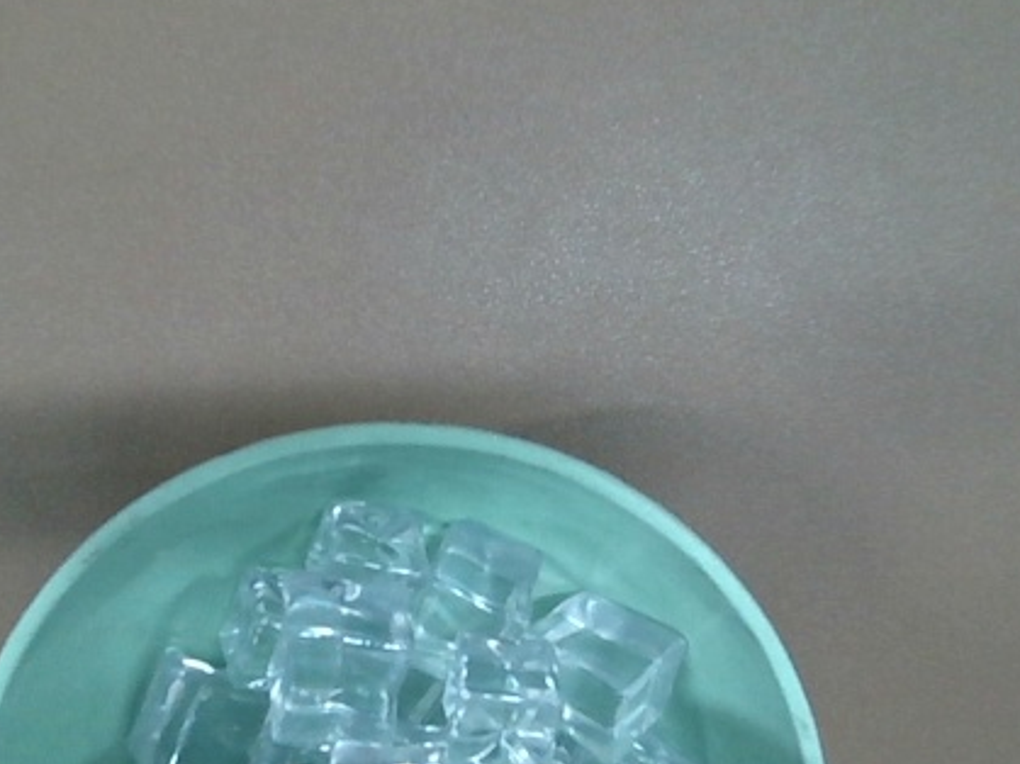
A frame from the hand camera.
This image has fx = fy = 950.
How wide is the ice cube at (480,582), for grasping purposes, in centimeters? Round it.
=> 2 centimeters
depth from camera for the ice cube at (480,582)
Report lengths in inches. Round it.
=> 7 inches
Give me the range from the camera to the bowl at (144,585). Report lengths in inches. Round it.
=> 6 inches
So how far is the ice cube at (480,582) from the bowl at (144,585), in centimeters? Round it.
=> 6 centimeters
